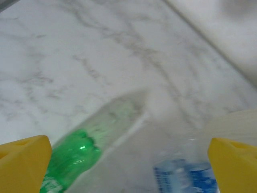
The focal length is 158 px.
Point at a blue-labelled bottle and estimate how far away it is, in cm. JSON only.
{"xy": [189, 177], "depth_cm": 28.6}
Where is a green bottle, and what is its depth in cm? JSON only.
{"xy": [68, 161], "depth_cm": 21.4}
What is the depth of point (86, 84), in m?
0.310
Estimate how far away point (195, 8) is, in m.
0.482
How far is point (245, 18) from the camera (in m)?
0.440
